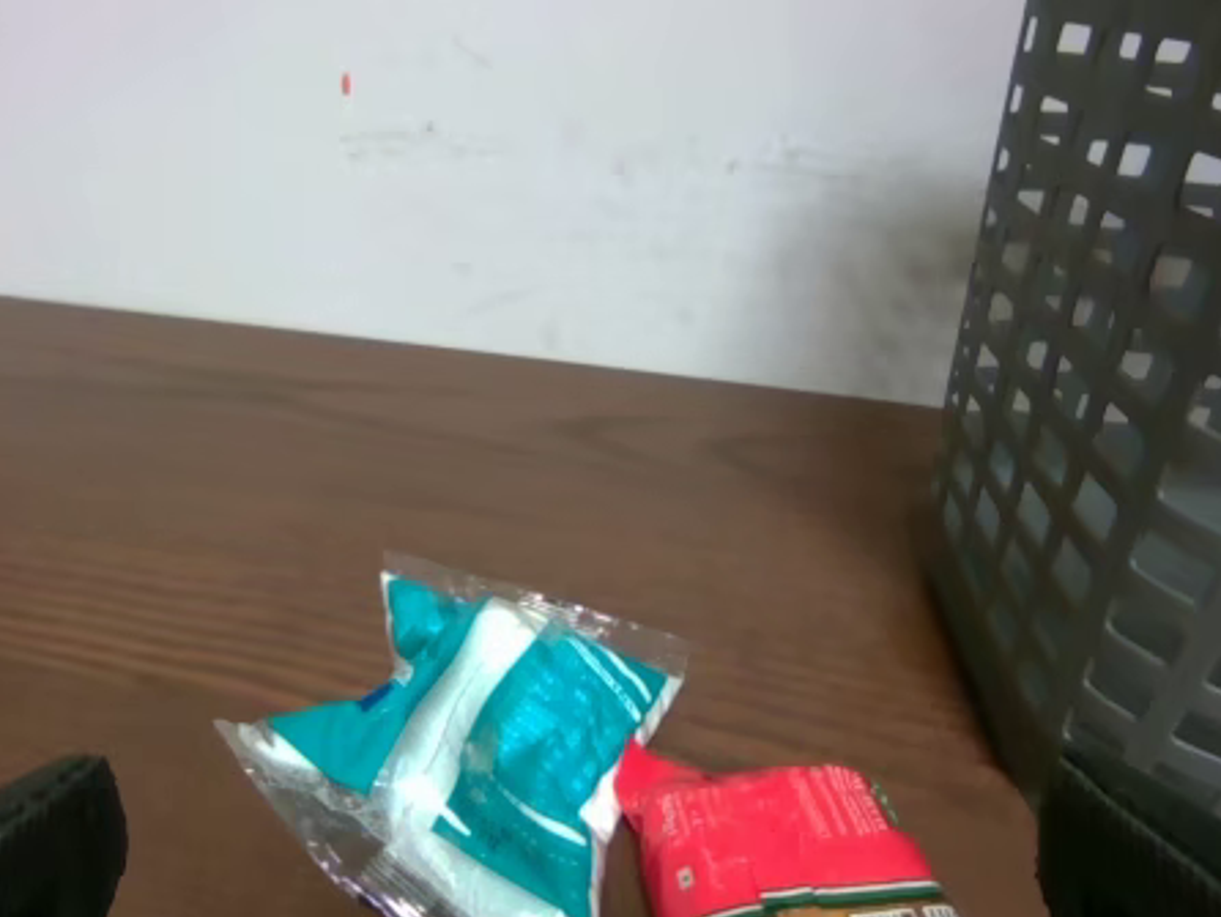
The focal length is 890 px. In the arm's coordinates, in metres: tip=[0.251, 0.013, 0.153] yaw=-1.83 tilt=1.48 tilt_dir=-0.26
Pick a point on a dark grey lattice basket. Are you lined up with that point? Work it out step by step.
Dark grey lattice basket: at (1173, 483)
Going straight down, the gripper lands: below the picture
Gap right in the picture ~ 0.166 m
Gap up in the picture ~ 0.136 m
Picture right, in the arm's axes = (cos(yaw), sin(yaw)) = (cos(-1.83), sin(-1.83)) = (-0.256, -0.967)
Picture up, in the arm's axes = (-sin(yaw), cos(yaw)) = (0.967, -0.256)
Move = gap right * picture right + gap up * picture up = 0.166 * (-0.256, -0.967) + 0.136 * (0.967, -0.256) = (0.089, -0.195) m
New position = tip + move = (0.251, 0.013) + (0.089, -0.195) = (0.340, -0.182) m
Distance to move = sqrt(0.089**2 + (-0.195)**2) = 0.214 m
Lined up (within 0.02 m)? 0.214 >= 0.02, so no
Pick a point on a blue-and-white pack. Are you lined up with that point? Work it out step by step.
Blue-and-white pack: at (436, 781)
Going straight down, the gripper lands: below the picture
Gap right in the picture ~ -0.020 m
Gap up in the picture ~ 0.094 m
Picture right, in the arm's axes = (cos(yaw), sin(yaw)) = (cos(-1.83), sin(-1.83)) = (-0.256, -0.967)
Picture up, in the arm's axes = (-sin(yaw), cos(yaw)) = (0.967, -0.256)
Move = gap right * picture right + gap up * picture up = -0.020 * (-0.256, -0.967) + 0.094 * (0.967, -0.256) = (0.096, -0.005) m
New position = tip + move = (0.251, 0.013) + (0.096, -0.005) = (0.347, 0.008) m
Distance to move = sqrt(0.096**2 + (-0.005)**2) = 0.096 m
Lined up (within 0.02 m)? 0.096 >= 0.02, so no
